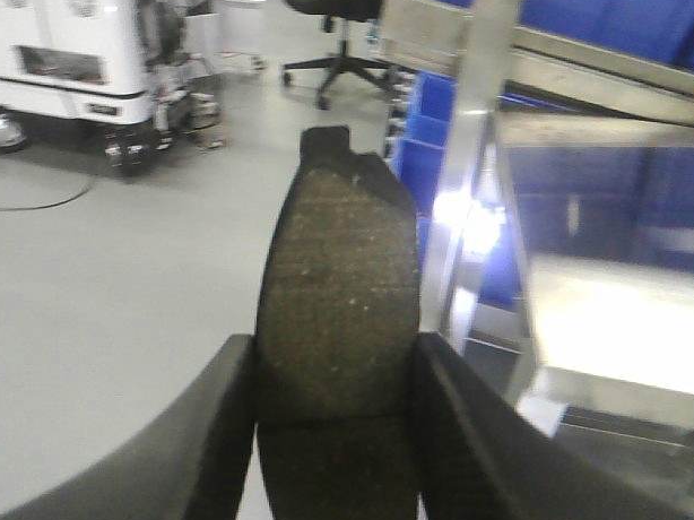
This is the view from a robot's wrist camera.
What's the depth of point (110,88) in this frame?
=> 184 cm.
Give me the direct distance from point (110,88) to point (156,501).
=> 203 cm.
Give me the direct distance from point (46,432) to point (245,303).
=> 57 cm.
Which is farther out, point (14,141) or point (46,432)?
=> Point (14,141).
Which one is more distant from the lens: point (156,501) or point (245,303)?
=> Point (245,303).
